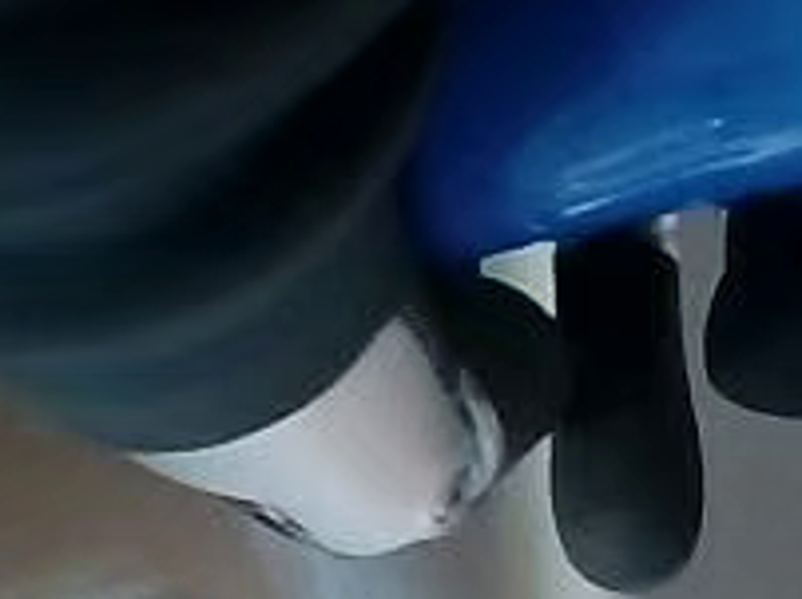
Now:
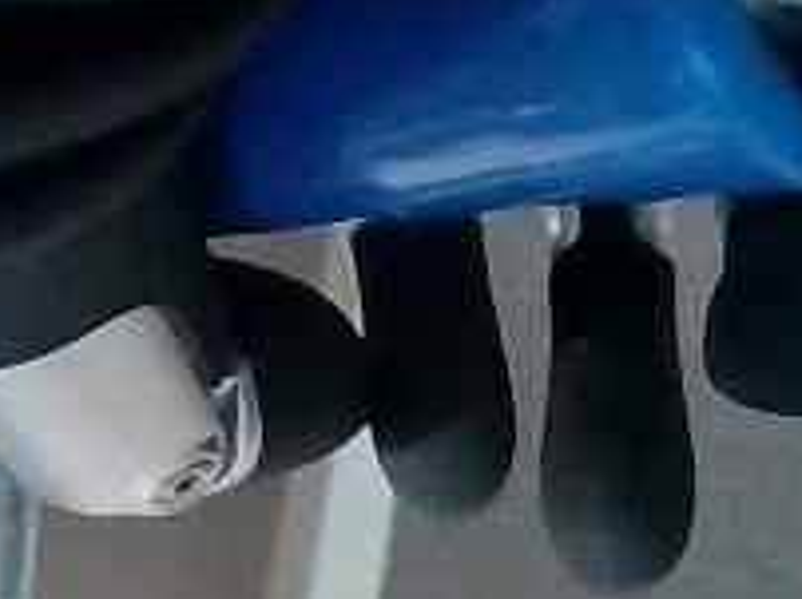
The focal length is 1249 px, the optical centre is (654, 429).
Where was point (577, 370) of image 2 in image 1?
moved
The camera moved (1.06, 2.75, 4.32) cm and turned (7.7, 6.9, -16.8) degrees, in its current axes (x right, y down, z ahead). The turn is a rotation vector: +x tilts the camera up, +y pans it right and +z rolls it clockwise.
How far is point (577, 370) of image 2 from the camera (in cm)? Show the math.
In image 1: it moved, so can't triangulate
Depth by eye ≈ 12.7 cm
